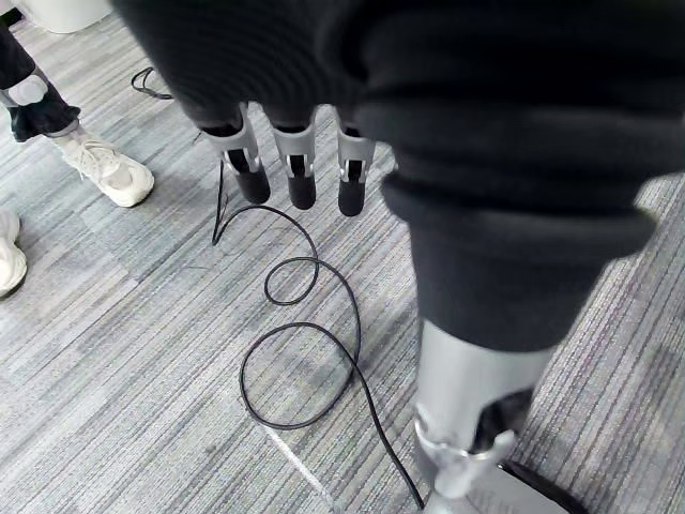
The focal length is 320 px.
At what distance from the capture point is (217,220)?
618mm

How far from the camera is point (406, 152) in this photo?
0.213 feet

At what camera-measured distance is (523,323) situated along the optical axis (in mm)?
88

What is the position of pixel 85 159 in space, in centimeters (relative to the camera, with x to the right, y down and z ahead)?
(-53.5, -22.2, 66.0)

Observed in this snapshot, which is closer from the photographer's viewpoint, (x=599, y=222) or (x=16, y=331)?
(x=599, y=222)

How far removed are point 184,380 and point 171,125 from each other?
2.014 ft

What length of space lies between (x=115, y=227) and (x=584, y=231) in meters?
0.79

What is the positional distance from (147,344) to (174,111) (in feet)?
1.93

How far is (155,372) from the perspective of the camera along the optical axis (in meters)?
0.50

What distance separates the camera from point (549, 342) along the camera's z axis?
0.304 feet

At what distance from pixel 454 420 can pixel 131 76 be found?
117.7cm

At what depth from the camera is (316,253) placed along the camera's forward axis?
0.56m

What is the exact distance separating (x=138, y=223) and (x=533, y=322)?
0.74 meters

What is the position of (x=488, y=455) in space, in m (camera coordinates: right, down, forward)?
(0.056, 0.075, 0.130)

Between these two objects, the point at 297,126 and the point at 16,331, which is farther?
the point at 16,331

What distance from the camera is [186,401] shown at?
0.48 meters

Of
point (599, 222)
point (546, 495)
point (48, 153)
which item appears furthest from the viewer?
point (48, 153)

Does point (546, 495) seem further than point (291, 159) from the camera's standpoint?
Yes

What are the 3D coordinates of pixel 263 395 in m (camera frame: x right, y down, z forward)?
(-0.124, 0.185, 0.472)

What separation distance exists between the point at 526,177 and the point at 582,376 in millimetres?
458

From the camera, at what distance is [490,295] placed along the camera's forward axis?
0.280 ft

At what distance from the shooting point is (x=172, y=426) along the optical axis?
46.5cm

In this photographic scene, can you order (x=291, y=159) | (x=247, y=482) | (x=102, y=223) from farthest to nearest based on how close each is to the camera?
(x=102, y=223)
(x=247, y=482)
(x=291, y=159)
